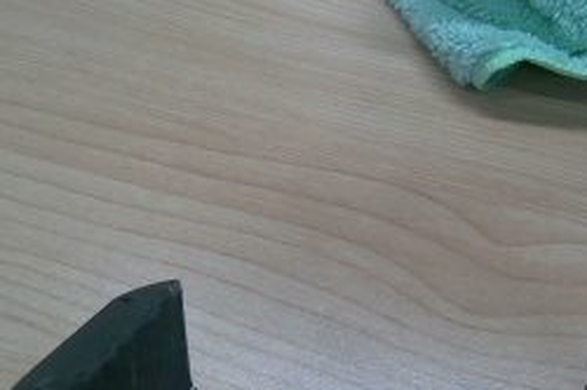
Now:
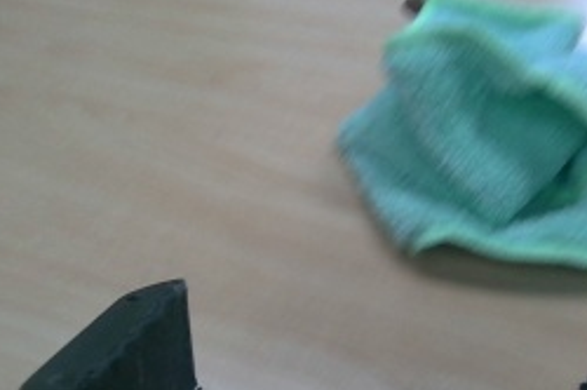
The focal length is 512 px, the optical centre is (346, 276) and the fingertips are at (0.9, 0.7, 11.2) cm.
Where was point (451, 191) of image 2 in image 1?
[523, 13]
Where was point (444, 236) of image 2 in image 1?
[518, 57]
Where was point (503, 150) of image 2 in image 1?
out of view
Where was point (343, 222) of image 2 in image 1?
[396, 62]
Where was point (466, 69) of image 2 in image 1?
out of view
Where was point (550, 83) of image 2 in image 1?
out of view
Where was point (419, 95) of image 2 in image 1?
out of view
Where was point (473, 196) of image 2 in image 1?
[549, 15]
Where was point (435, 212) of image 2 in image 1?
[504, 37]
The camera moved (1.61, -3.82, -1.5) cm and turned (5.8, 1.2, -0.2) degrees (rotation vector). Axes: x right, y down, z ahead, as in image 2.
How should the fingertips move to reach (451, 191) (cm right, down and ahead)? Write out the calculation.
Same point in image 1: (523, 13)
Lens distortion: small
With the camera's turn undone = (523, 13) rotated by (-5.8, -1.2, 0.2) degrees = (504, 78)
Parallax in y = 78 − 191 = -113 px
Pixels from centre = 78 − 276 = -198 px
Depth = (focal length × move down − pixels from centre × move ahead) / parallax = (512 × (-3.82) − (-198) × (-1.5)) / (-113) = (-1955.84 − 297) / (-113) = -2252.84 / (-113) = 19.9 cm
Right of the camera = (x − centre x) × depth / focal length = (451 − 346) × 19.9 / 512 = 4.1 cm
Down from the camera = (y − centre y) × depth / focal length = (191 − 276) × 19.9 / 512 = -3.3 cm
Offset = (right, down, depth) − fingertips = (4.1, -3.3, 19.9) − (0.9, 0.7, 11.2) = (3.2, -4.0, 8.7) cm
Would closing now pinch that exact spot? no
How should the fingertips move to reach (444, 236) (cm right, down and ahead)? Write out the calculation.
Same point in image 1: (518, 57)
Lens distortion: small
With the camera's turn undone = (518, 57) rotated by (-5.8, -1.2, 0.2) degrees = (501, 118)
Parallax in y = 118 − 236 = -118 px
Pixels from centre = 118 − 276 = -158 px
Depth = (focal length × move down − pixels from centre × move ahead) / parallax = (512 × (-3.82) − (-158) × (-1.5)) / (-118) = (-1955.84 − 237) / (-118) = -2192.84 / (-118) = 18.6 cm
Right of the camera = (x − centre x) × depth / focal length = (444 − 346) × 18.6 / 512 = 3.6 cm
Down from the camera = (y − centre y) × depth / focal length = (236 − 276) × 18.6 / 512 = -1.5 cm
Offset = (right, down, depth) − fingertips = (3.6, -1.5, 18.6) − (0.9, 0.7, 11.2) = (2.7, -2.2, 7.4) cm
Would closing now pinch that exact spot? no
